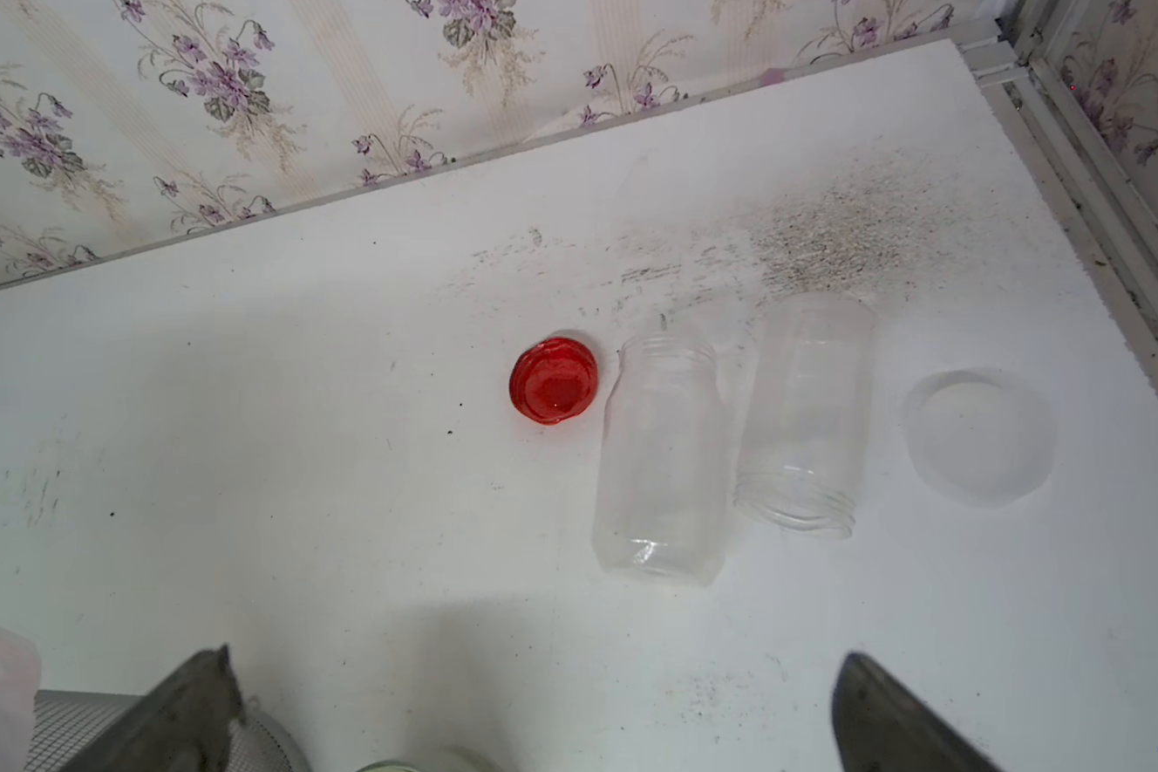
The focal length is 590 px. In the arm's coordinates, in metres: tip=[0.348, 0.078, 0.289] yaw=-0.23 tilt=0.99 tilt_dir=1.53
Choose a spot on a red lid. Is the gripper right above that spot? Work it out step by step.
Red lid: pixel (554, 379)
Spot straight below the gripper: (664, 694)
Offset right in the image: about -0.059 m
Offset up in the image: about 0.189 m
Image right, in the arm's axes = (cos(yaw), sin(yaw)) = (cos(-0.23), sin(-0.23)) = (0.974, -0.228)
Image up, in the arm's axes = (-sin(yaw), cos(yaw)) = (0.228, 0.974)
Move = offset right * image right + offset up * image up = -0.059 * (0.974, -0.228) + 0.189 * (0.228, 0.974) = (-0.014, 0.198) m
Goal = tip + move = (0.348, 0.078) + (-0.014, 0.198) = (0.334, 0.276) m
Length of the move = sqrt((-0.014)^2 + 0.198^2) = 0.198 m
Lined up (within 0.02 m)? 0.198 >= 0.02, so no
